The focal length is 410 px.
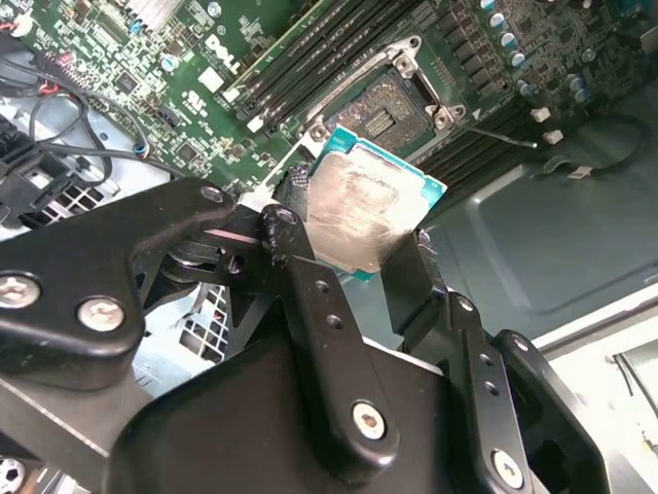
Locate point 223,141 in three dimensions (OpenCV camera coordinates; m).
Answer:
(-0.075, -0.075, 0.294)

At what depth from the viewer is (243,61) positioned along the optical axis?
263 millimetres

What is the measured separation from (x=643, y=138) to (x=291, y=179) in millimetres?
230

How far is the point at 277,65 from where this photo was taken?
0.260m

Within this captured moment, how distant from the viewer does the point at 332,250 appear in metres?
0.154

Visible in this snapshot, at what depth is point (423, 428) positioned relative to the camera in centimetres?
7.4

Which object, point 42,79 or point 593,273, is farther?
point 42,79

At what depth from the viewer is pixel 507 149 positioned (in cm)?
29.3

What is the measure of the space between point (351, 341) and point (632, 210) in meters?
0.218

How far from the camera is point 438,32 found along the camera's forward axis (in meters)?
0.250

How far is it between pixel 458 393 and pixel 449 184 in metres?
0.247

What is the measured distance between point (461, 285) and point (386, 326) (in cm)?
5.7

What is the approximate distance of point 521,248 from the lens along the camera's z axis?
255 mm

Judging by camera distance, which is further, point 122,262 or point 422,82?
point 422,82

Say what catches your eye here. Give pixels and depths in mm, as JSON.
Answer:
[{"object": "cpu", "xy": [370, 201], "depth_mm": 141}]

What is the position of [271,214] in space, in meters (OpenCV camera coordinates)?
(-0.015, -0.008, 0.112)

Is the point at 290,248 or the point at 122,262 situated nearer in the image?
the point at 122,262

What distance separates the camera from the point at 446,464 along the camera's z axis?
7.0 cm
